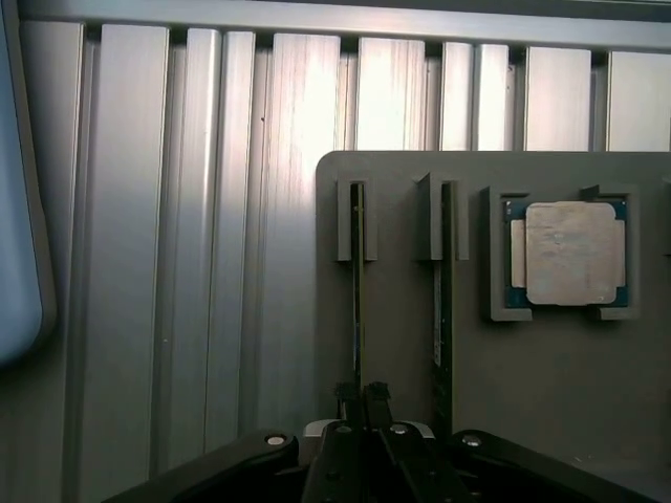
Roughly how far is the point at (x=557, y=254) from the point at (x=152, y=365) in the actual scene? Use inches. 7.2 inches
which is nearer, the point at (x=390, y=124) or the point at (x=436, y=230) the point at (x=436, y=230)
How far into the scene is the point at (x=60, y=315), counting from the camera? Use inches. 7.3 inches
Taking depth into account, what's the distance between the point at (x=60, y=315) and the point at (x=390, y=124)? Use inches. 6.9 inches
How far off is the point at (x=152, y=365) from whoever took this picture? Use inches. 7.3 inches
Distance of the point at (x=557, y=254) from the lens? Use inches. 6.7 inches
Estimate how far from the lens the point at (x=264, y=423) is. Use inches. 7.4 inches
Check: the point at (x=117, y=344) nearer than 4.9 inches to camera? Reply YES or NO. NO
